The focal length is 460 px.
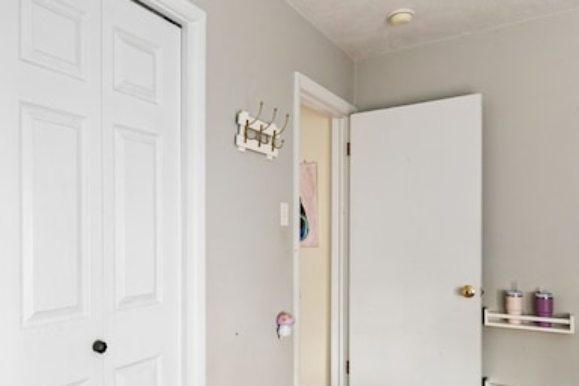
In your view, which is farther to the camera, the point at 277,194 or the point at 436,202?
the point at 436,202

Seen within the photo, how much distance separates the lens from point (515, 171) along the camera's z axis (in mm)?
2875

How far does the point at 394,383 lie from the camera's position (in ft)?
9.54

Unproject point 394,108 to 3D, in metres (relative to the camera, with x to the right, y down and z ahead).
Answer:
(0.63, -0.51, 3.06)

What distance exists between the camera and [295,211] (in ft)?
7.97

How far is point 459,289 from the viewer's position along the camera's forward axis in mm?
2792

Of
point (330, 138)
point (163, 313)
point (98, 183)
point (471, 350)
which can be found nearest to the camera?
point (98, 183)

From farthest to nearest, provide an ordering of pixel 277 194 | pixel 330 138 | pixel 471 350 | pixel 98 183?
pixel 330 138
pixel 471 350
pixel 277 194
pixel 98 183

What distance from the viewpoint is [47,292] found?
115cm

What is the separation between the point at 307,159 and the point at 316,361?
149 cm

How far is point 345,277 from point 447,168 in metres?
0.94

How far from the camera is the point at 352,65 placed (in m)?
3.34

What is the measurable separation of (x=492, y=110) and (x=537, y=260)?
35.3 inches

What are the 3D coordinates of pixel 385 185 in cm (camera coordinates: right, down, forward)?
(58, -4, 304)

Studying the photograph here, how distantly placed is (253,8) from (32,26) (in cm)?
116

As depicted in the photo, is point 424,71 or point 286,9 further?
point 424,71

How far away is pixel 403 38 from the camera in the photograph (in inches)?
119

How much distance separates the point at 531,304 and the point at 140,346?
2.25 metres

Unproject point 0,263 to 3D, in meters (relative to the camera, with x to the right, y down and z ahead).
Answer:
(-0.71, 0.17, 1.05)

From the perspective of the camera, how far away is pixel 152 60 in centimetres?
159

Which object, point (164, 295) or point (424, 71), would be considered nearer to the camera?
point (164, 295)

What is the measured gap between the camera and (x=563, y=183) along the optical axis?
276 cm

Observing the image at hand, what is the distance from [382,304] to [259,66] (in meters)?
1.67
